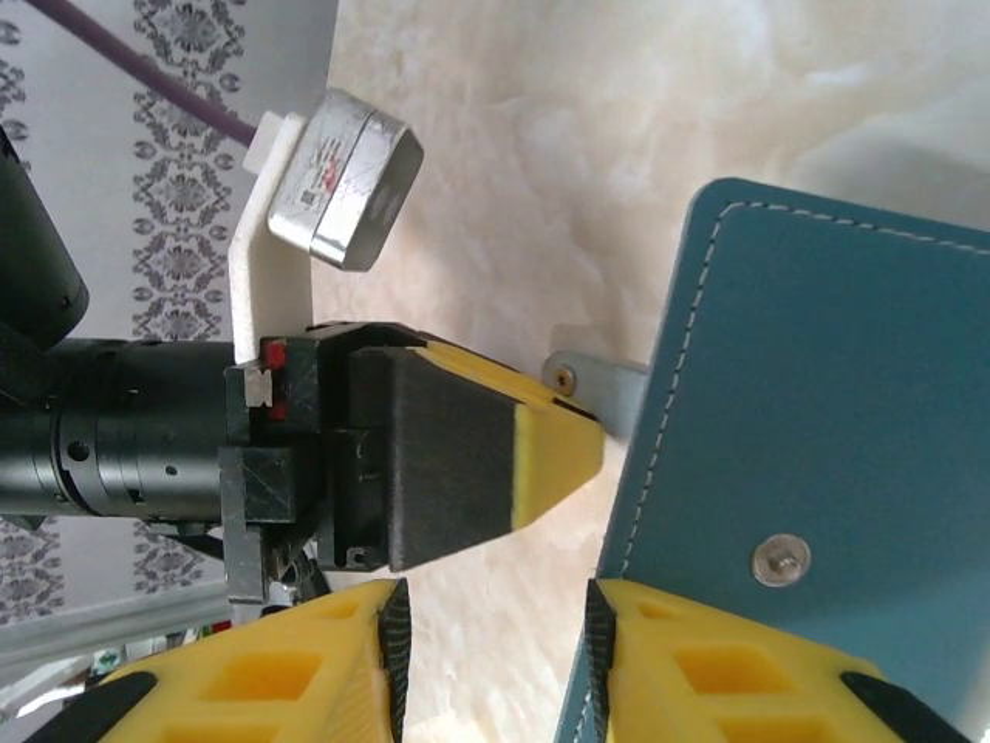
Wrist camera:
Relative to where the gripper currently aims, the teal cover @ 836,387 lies 48 millimeters to the right and 33 millimeters up.
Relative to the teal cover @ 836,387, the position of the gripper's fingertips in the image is lower.
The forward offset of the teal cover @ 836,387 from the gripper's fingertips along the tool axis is 9 millimeters.
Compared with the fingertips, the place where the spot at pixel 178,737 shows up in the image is lower.
